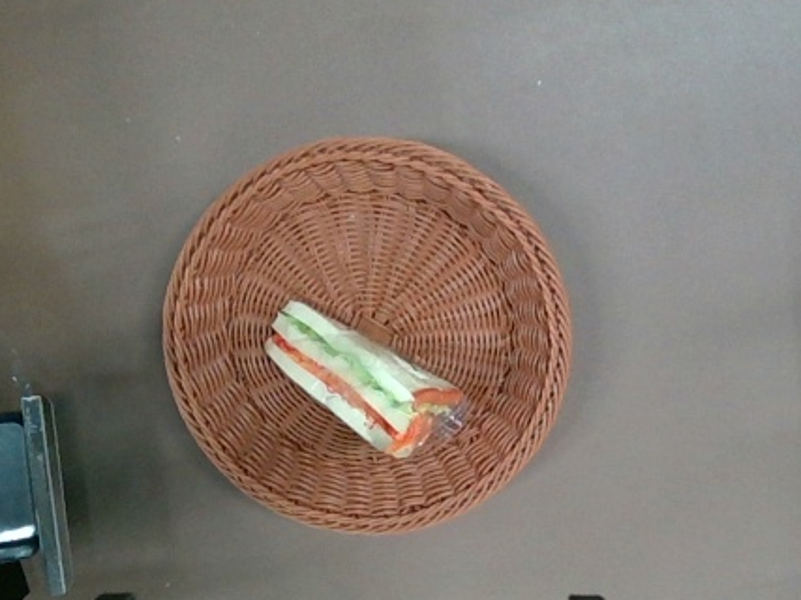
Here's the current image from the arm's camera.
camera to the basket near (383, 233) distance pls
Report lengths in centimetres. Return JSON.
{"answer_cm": 53.8}

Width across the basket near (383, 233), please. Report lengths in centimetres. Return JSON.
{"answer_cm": 29.0}

